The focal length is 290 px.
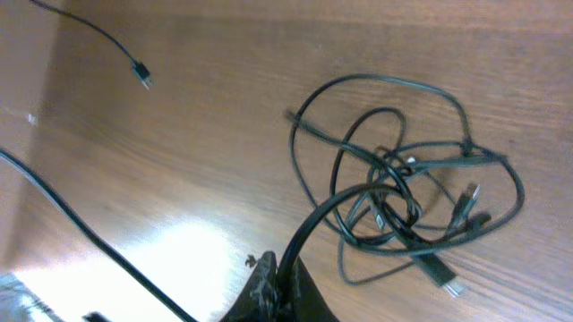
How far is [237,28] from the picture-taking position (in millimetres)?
459

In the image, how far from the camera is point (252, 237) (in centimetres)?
41.9

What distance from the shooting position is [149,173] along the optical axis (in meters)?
0.521

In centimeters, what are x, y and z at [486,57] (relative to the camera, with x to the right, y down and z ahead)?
(21.9, -11.1, 31.0)

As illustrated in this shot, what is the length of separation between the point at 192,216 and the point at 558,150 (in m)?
0.466

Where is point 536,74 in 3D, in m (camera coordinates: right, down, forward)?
(0.255, -0.087, 0.290)

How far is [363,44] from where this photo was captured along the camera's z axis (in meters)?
0.370

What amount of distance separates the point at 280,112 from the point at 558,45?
308 mm

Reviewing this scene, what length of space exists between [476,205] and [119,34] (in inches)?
26.92

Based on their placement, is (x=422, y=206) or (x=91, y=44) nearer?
(x=422, y=206)

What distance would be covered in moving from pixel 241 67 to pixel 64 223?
0.525 m

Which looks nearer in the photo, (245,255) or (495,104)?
(495,104)

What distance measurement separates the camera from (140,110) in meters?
0.545

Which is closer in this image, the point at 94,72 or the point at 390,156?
the point at 390,156

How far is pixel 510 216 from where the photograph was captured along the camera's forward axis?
0.290m

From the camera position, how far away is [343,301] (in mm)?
357

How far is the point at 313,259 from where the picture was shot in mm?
377

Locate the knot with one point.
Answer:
[403,183]
